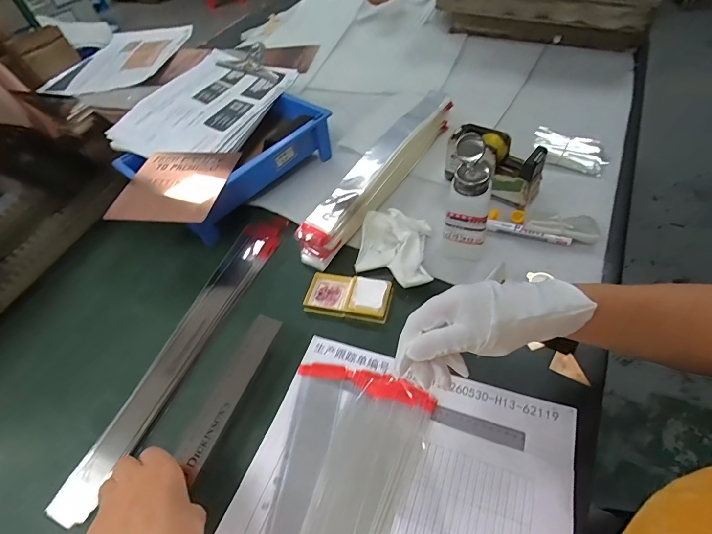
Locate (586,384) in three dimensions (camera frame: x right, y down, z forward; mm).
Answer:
(241, 123, 407)

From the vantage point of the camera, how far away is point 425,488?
0.362 metres

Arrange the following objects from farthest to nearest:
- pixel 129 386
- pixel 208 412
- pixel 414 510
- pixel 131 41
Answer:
pixel 131 41, pixel 129 386, pixel 208 412, pixel 414 510

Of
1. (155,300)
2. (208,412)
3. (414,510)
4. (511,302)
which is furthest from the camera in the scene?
(155,300)

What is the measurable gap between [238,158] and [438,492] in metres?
0.516

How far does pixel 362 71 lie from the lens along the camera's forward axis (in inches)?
39.62

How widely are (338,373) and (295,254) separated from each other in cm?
19.7

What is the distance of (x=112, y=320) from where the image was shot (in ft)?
1.766

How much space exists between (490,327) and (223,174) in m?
0.452

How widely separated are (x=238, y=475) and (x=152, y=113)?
0.589 metres

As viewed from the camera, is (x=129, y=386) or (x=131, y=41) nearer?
(x=129, y=386)

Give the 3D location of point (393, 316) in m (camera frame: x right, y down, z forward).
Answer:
(0.047, 0.062, 0.484)

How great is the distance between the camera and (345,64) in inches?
39.98

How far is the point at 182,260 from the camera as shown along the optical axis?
0.592 meters

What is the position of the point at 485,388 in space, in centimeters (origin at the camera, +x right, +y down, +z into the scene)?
(13.7, 12.8, 41.4)

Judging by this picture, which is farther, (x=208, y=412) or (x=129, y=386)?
(x=129, y=386)

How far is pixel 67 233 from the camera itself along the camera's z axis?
0.605 metres

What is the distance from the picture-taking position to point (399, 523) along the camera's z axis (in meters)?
0.348

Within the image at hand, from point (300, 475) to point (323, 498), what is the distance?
0.032m

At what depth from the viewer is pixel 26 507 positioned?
15.74 inches

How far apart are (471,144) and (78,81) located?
32.20 inches

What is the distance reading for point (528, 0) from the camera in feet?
2.428

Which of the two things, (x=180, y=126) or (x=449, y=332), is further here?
(x=180, y=126)
